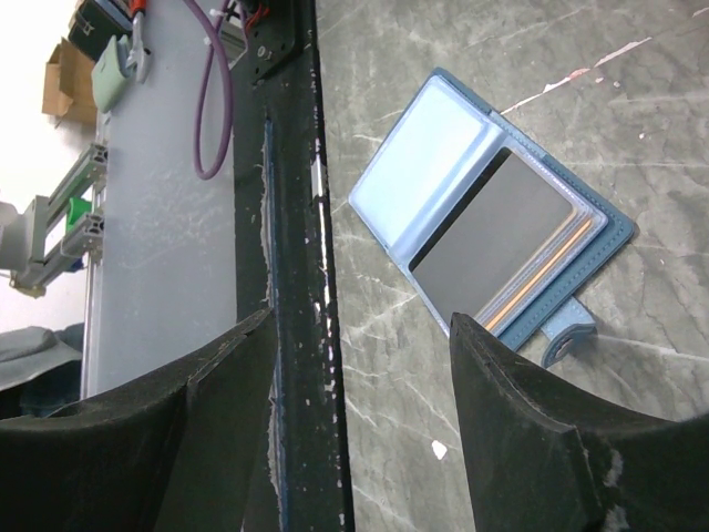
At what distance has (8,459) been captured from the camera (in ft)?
0.154

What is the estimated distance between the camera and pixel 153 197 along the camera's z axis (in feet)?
1.994

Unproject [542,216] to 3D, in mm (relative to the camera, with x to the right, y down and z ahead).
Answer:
(87, -23, 218)

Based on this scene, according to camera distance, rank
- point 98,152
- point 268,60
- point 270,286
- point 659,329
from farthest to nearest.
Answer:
point 98,152, point 268,60, point 270,286, point 659,329

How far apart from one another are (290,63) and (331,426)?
0.297m

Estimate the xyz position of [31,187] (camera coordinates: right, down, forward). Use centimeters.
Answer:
(-155.7, -37.8, 238.1)

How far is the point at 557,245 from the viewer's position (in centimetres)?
21.1

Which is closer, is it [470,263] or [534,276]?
[534,276]

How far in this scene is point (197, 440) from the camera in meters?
0.087

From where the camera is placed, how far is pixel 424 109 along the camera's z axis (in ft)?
0.923

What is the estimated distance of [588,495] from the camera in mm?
53

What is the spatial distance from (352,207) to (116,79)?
602 millimetres

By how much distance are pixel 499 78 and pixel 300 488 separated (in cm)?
29.3

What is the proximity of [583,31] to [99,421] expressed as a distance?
10.07 inches

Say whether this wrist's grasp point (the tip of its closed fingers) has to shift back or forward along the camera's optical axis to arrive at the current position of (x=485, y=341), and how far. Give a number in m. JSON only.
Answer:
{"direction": "back", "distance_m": 0.036}

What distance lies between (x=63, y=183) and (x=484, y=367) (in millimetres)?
966

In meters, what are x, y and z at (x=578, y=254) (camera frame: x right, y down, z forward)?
(0.100, -0.005, 0.209)

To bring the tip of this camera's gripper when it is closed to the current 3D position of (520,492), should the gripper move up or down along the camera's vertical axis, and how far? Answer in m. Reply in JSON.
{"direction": "down", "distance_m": 0.017}

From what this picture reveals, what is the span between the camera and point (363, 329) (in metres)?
0.312

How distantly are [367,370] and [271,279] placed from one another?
12.4cm

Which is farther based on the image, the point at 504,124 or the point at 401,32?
the point at 401,32

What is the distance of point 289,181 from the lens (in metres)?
0.394

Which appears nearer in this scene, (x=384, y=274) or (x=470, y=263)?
(x=470, y=263)

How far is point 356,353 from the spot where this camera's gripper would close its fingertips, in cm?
17.0

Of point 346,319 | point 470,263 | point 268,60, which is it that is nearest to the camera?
point 470,263

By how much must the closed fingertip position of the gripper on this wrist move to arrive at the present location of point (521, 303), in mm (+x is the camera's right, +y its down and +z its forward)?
(77, -1, 73)

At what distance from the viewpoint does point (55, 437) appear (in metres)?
0.051
